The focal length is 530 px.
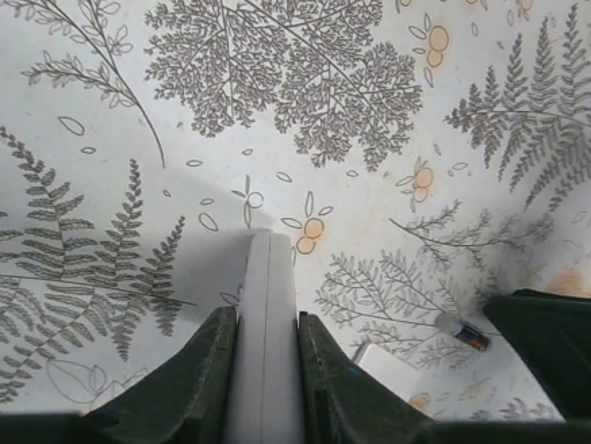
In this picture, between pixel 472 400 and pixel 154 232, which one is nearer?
pixel 154 232

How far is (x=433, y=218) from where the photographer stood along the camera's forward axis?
0.26 m

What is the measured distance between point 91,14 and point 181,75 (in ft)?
0.11

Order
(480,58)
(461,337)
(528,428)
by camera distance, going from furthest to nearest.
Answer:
1. (461,337)
2. (480,58)
3. (528,428)

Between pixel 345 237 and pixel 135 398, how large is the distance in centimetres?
16.5

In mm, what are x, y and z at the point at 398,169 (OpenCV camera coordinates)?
(46, -23, 242)

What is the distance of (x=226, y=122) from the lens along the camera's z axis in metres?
0.20

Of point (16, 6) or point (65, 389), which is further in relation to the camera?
point (65, 389)

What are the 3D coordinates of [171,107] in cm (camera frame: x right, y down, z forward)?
(-4.3, -3.9, 18.5)

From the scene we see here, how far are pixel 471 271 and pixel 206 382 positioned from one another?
8.78 inches

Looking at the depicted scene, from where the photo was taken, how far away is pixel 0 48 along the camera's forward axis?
155 millimetres

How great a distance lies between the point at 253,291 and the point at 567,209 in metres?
0.23

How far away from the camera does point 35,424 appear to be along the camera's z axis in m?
0.04

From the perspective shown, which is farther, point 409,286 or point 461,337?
point 461,337

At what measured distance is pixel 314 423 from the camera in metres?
0.09

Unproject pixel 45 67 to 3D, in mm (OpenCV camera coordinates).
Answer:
(-77, -48, 163)

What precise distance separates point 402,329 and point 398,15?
0.15 m

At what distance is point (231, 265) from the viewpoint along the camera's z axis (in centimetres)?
21.4

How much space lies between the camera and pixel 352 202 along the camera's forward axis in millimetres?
234

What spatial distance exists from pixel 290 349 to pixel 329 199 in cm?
11.3

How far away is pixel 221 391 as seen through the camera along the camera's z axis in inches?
3.96

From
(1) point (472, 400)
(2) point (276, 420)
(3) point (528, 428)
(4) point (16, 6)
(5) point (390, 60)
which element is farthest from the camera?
(1) point (472, 400)

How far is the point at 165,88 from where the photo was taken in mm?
182
